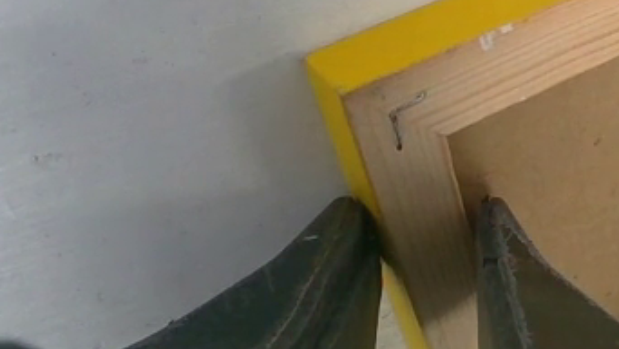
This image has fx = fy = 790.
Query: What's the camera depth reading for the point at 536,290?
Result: 94 mm
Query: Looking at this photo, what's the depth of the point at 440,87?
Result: 128 mm
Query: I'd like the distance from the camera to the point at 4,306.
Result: 139 mm
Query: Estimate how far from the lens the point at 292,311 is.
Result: 92 mm
